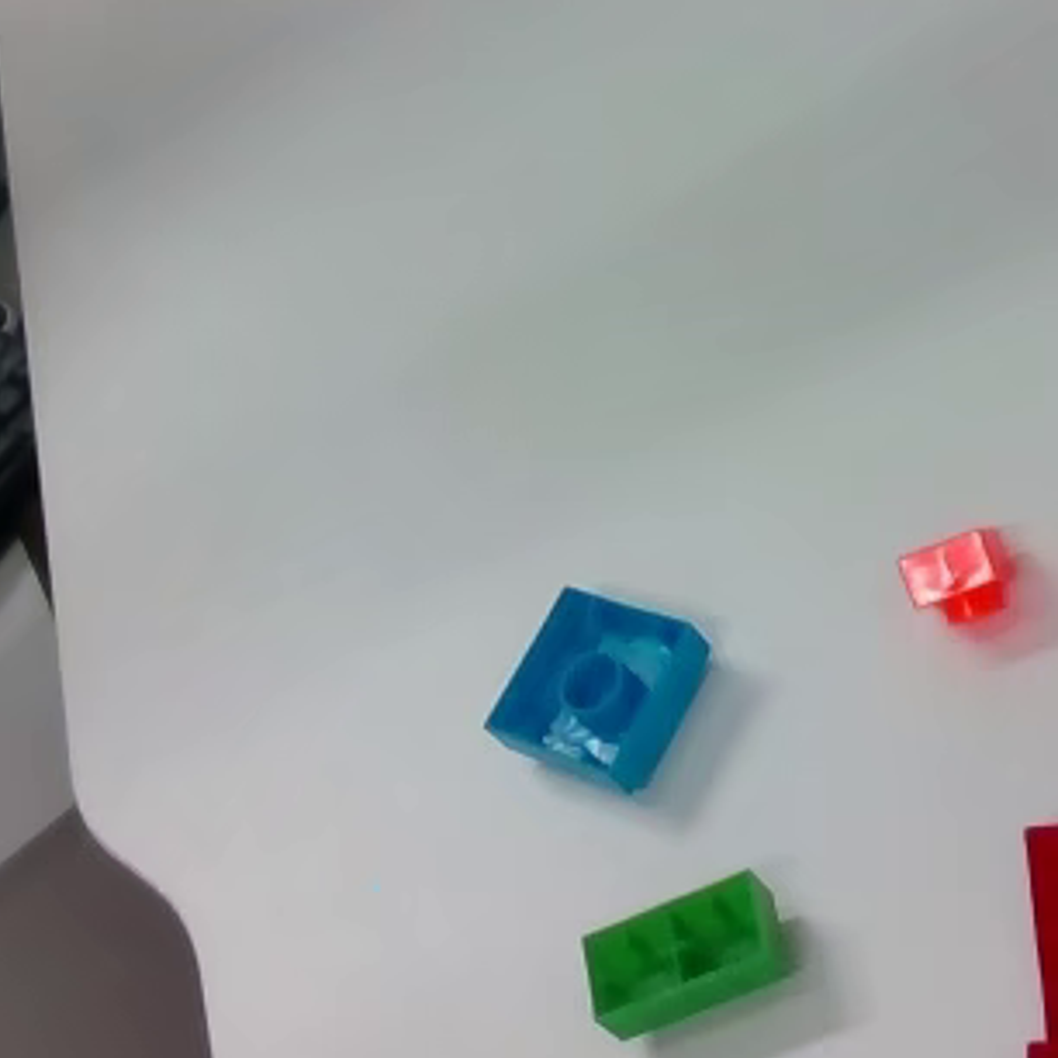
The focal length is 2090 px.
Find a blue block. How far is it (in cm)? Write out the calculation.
Pixel: (596, 696)
Edge pixels: (560, 765), (643, 610)
Span in pixels = sqrt((643 - 560)^2 + (765 - 610)^2) = 176 px
Physical span: about 3.2 cm
Distance from the camera = focal length * physical span / span in pixels = 2090 * 3.2 / 176 = 38.0 cm
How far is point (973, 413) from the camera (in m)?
0.384
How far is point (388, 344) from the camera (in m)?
0.482
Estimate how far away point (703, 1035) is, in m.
0.338
